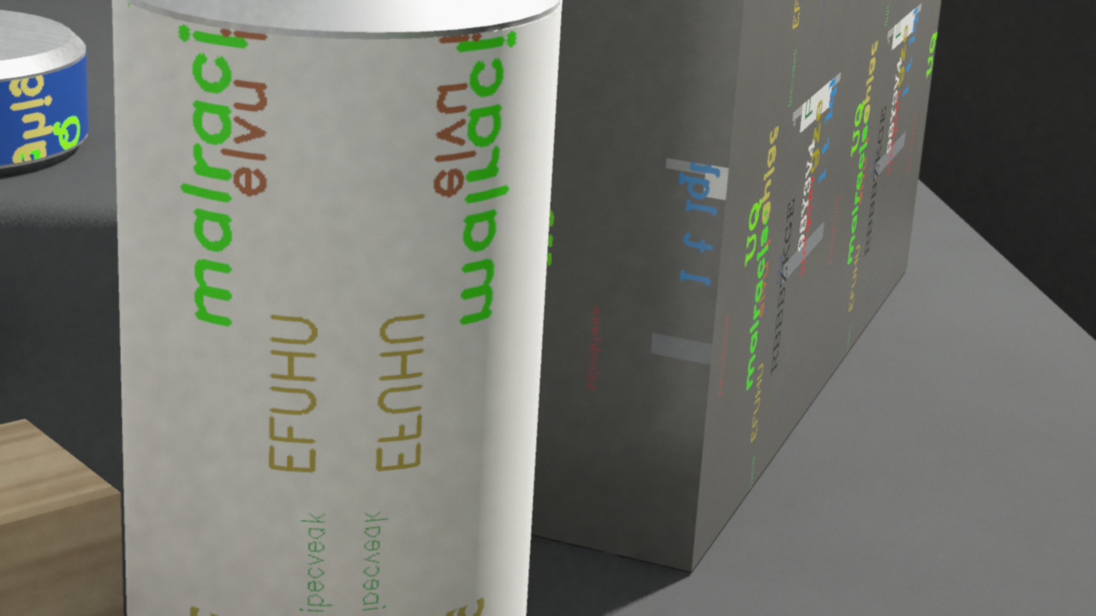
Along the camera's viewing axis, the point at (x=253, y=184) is 10 inches out.
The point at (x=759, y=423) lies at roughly 16 inches from the camera.
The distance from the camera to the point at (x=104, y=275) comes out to 20 inches.
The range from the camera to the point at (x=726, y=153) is 13 inches.
